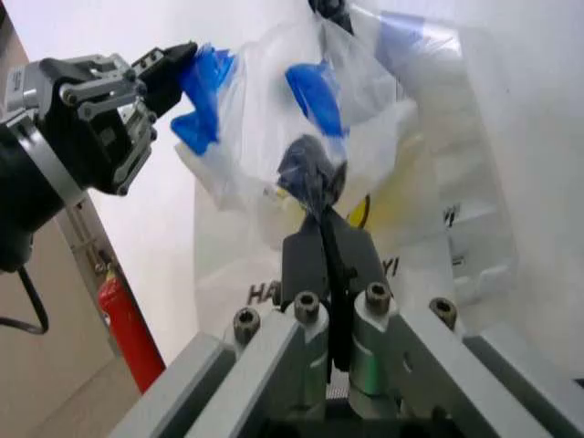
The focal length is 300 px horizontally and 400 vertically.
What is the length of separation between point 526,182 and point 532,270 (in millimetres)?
97

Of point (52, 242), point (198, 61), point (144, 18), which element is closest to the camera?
point (198, 61)

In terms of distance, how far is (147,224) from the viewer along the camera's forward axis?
0.765m

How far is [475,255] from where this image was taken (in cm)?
42.5

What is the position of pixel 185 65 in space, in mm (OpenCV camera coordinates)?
(-93, -106, 266)

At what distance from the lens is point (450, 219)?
0.426m

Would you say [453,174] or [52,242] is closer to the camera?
[453,174]

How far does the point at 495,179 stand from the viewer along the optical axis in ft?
1.268

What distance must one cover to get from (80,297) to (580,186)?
239.2cm

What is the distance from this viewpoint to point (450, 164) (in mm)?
408

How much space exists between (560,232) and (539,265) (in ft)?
0.139

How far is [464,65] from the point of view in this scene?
35.4 centimetres

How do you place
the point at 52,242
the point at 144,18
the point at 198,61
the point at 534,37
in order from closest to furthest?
the point at 198,61, the point at 534,37, the point at 144,18, the point at 52,242

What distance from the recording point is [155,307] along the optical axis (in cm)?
85.2

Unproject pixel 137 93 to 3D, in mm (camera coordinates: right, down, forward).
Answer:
(-122, -77, 237)

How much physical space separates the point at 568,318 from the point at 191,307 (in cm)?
75.4

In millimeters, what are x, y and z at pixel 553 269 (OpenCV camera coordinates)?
(369, 50, 405)

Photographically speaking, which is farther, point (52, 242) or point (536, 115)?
point (52, 242)

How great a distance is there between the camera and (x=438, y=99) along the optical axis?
388 mm

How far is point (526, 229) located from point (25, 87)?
571 millimetres

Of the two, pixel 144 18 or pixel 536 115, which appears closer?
pixel 536 115

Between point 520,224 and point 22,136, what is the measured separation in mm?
548

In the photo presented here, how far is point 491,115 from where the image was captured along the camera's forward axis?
0.391 metres
